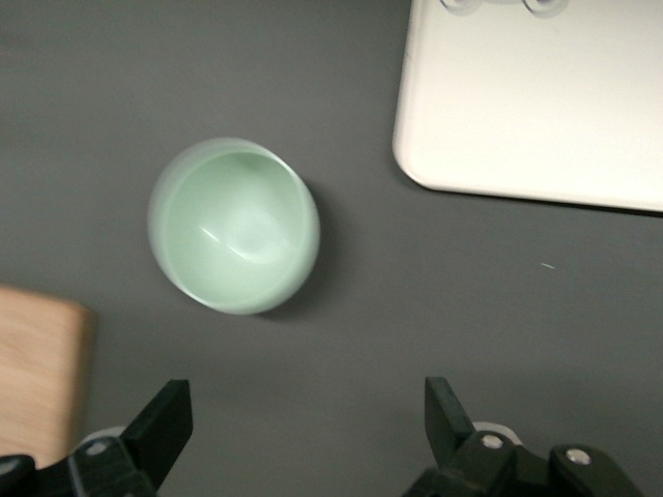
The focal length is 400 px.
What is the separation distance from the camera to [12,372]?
40.7 cm

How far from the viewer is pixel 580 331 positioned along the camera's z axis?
336mm

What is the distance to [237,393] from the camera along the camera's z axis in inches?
15.08

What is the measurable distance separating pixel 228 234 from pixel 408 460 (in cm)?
26.4

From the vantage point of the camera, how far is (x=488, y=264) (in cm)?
34.7

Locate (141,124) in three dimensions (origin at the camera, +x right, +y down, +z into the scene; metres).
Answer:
(-0.192, -0.127, 0.396)

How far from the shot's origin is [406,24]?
35.6 cm

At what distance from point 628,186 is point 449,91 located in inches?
6.51

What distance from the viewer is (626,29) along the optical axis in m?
0.323

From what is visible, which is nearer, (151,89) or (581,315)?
(581,315)

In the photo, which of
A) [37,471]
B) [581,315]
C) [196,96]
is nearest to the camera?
[37,471]

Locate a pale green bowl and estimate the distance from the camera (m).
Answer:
[233,225], 0.376 m

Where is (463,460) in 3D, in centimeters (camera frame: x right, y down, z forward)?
(3.2, 5.1, 9.7)

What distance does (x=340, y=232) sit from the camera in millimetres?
364

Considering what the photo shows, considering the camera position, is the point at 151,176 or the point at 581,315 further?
the point at 151,176

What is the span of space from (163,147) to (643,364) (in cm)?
47.2

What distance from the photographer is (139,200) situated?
39.7cm

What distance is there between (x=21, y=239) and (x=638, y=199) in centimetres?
58.4
